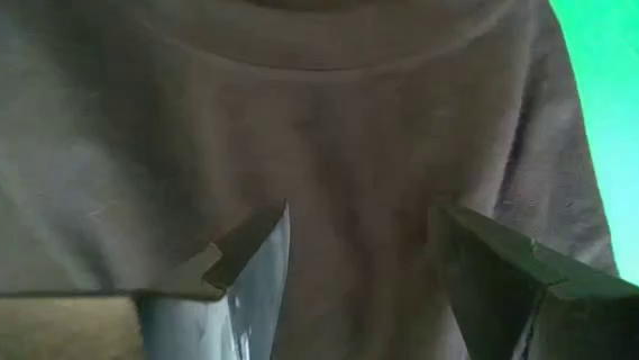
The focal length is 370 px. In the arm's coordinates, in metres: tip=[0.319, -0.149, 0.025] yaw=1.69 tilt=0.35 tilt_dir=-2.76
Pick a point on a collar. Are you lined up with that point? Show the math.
Collar: pixel (335, 34)
Where the gripper would land: (357, 210)
Offset right in the picture ≈ -0.009 m
Offset up in the picture ≈ 0.062 m
Picture right, in the arm's axes = (cos(yaw), sin(yaw)) = (cos(1.69), sin(1.69)) = (-0.119, 0.993)
Picture up, in the arm's axes = (-sin(yaw), cos(yaw)) = (-0.993, -0.119)
Move = offset right × picture right + offset up × picture up = -0.009 × (-0.119, 0.993) + 0.062 × (-0.993, -0.119) = (-0.060, -0.016) m
New position = tip + move = (0.319, -0.149) + (-0.060, -0.016) = (0.259, -0.165) m
Distance to move = √((-0.060)² + (-0.016)²) = 0.062 m
Lined up (within 0.02 m)? 0.062 ≥ 0.02, so no
